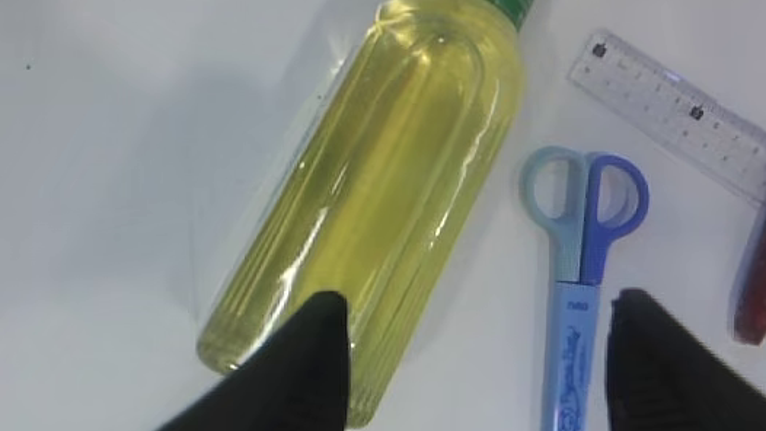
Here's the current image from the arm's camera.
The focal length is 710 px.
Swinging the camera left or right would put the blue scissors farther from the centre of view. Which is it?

Left.

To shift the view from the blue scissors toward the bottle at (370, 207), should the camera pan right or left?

Left.

